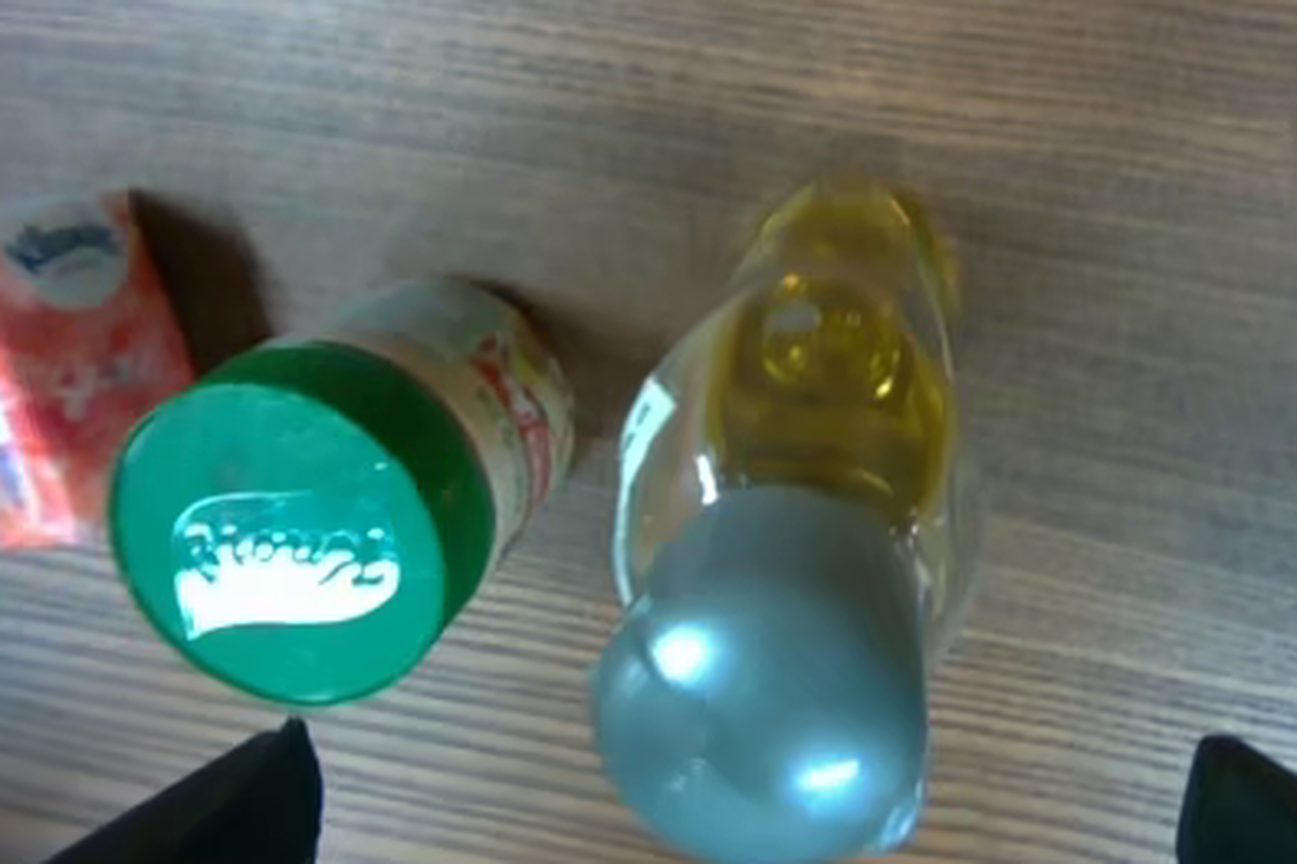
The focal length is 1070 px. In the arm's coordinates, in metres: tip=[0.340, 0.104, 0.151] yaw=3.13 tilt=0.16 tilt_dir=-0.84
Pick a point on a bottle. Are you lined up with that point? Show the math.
Bottle: at (792, 563)
Where the gripper would land: (746, 782)
Error right in the picture ≈ 0.003 m
Error up in the picture ≈ 0.017 m
Picture right, in the arm's axes = (cos(yaw), sin(yaw)) = (cos(3.13), sin(3.13)) = (-1.000, 0.012)
Picture up, in the arm's axes = (-sin(yaw), cos(yaw)) = (-0.012, -1.000)
Move = error right × picture right + error up × picture up = 0.003 × (-1.000, 0.012) + 0.017 × (-0.012, -1.000) = (-0.003, -0.017) m
Target = tip + move = (0.340, 0.104) + (-0.003, -0.017) = (0.337, 0.087) m
Distance to move = √((-0.003)² + (-0.017)²) = 0.017 m
Lined up (within 0.02 m)? 0.017 < 0.02, so yes
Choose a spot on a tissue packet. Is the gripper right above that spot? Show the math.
Tissue packet: at (37, 346)
Where the gripper would land: (746, 782)
Error right in the picture ≈ -0.168 m
Error up in the picture ≈ 0.001 m
Picture right, in the arm's axes = (cos(yaw), sin(yaw)) = (cos(3.13), sin(3.13)) = (-1.000, 0.012)
Picture up, in the arm's axes = (-sin(yaw), cos(yaw)) = (-0.012, -1.000)
Move = error right × picture right + error up × picture up = -0.168 × (-1.000, 0.012) + 0.001 × (-0.012, -1.000) = (0.168, -0.003) m
Target = tip + move = (0.340, 0.104) + (0.168, -0.003) = (0.508, 0.101) m
Distance to move = √(0.168² + (-0.003)²) = 0.168 m
Lined up (within 0.02 m)? 0.168 ≥ 0.02, so no
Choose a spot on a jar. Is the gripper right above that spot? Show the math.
Jar: at (316, 530)
Where the gripper would land: (746, 782)
Error right in the picture ≈ -0.086 m
Error up in the picture ≈ -0.019 m, after correcting for the viewing angle (in raw pixels, the point is above the landing spot)
Picture right, in the arm's axes = (cos(yaw), sin(yaw)) = (cos(3.13), sin(3.13)) = (-1.000, 0.012)
Picture up, in the arm's axes = (-sin(yaw), cos(yaw)) = (-0.012, -1.000)
Move = error right × picture right + error up × picture up = -0.086 × (-1.000, 0.012) + (-0.019) × (-0.012, -1.000) = (0.086, 0.018) m
Target = tip + move = (0.340, 0.104) + (0.086, 0.018) = (0.426, 0.122) m
Distance to move = √(0.086² + 0.018²) = 0.088 m
Lined up (within 0.02 m)? 0.088 ≥ 0.02, so no
